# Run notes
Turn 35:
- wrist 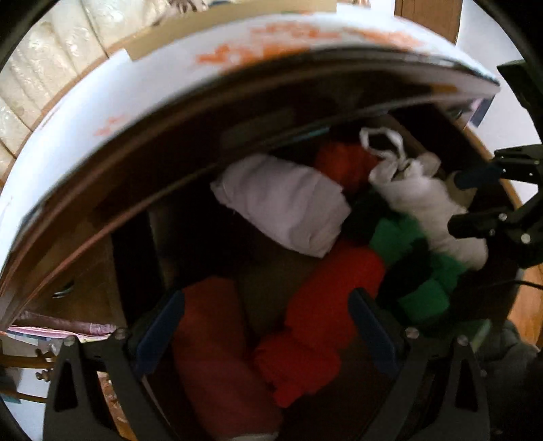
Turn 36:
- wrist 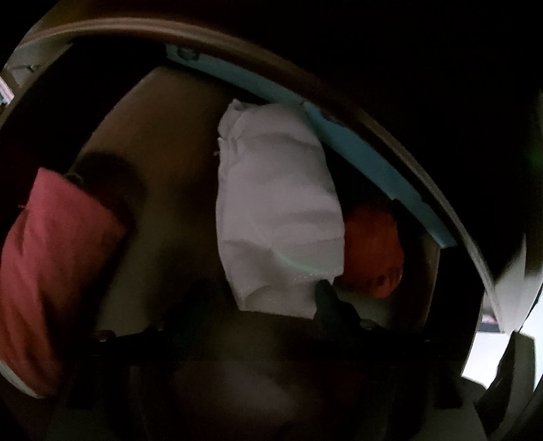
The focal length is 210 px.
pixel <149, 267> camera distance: 8.7 centimeters
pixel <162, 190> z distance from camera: 9.1 centimeters
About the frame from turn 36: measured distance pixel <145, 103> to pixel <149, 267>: 9.6 centimeters
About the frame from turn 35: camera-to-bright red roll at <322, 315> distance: 14.3 centimeters
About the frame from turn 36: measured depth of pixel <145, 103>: 9.1 centimeters
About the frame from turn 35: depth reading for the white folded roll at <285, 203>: 19.3 centimeters
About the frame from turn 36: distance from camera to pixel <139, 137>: 8.9 centimeters
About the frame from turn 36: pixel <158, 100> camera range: 9.4 centimeters
